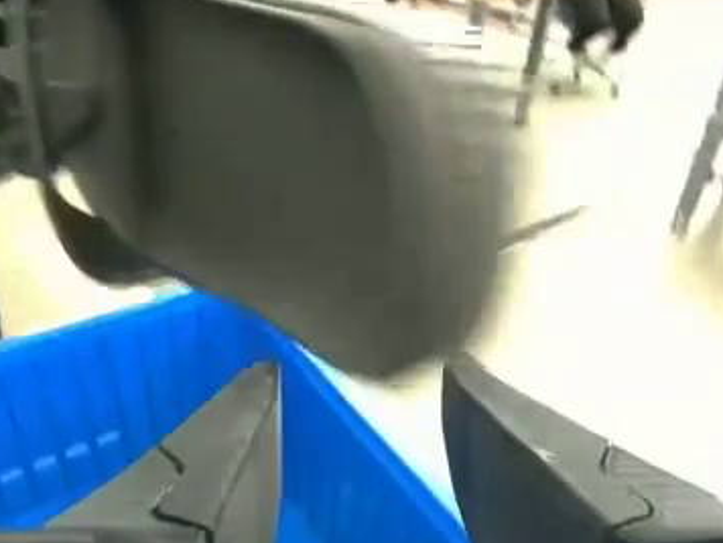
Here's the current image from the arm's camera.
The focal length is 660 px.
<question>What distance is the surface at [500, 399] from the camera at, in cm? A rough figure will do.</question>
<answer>Depth: 9 cm.</answer>
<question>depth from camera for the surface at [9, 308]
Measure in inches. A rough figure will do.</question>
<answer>It's roughly 88 in from the lens.</answer>
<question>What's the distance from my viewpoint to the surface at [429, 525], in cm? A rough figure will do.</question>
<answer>Maybe 50 cm.</answer>
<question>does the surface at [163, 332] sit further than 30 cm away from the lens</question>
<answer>yes</answer>
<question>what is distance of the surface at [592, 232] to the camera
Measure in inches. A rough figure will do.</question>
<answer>Roughly 116 in from the viewpoint.</answer>
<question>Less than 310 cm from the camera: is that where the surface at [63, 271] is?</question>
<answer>yes</answer>
